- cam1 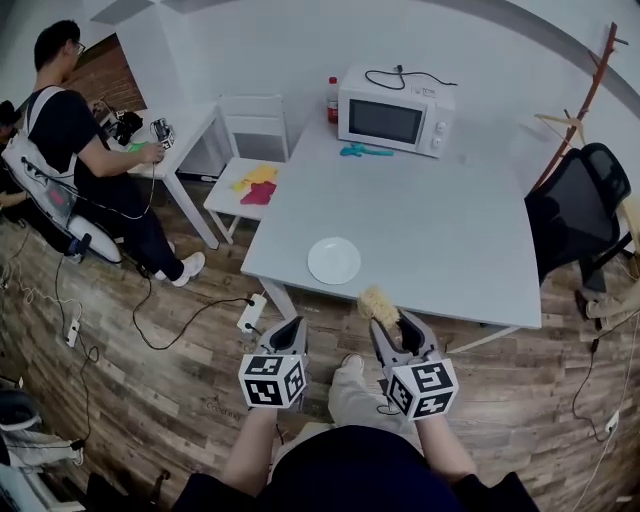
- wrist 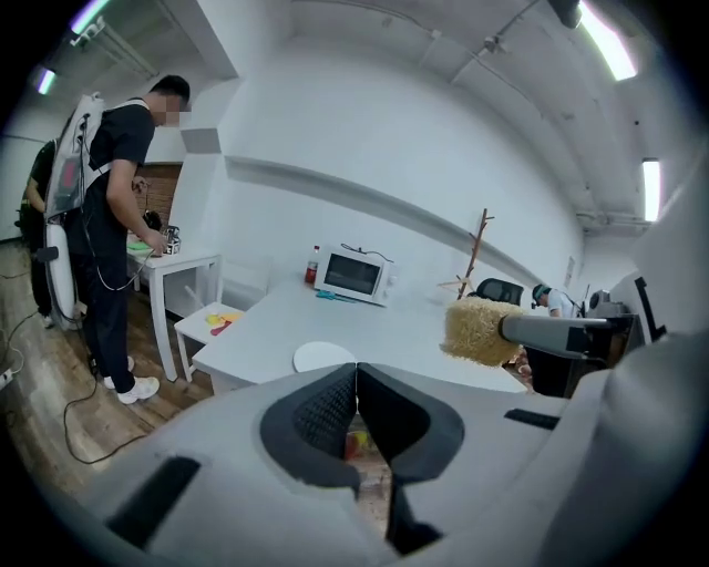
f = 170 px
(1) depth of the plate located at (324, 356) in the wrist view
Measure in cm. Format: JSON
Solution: {"answer_cm": 37.8}
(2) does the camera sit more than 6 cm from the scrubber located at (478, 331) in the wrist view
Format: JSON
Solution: {"answer": true}
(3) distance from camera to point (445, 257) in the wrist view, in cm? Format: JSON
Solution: {"answer_cm": 141.1}
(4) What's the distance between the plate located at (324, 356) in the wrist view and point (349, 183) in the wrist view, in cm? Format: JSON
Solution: {"answer_cm": 114.3}
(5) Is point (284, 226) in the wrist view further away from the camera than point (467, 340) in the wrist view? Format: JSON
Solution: {"answer": true}
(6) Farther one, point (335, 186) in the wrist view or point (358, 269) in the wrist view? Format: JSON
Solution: {"answer": "point (335, 186) in the wrist view"}
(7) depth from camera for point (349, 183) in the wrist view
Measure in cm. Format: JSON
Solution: {"answer_cm": 109.4}
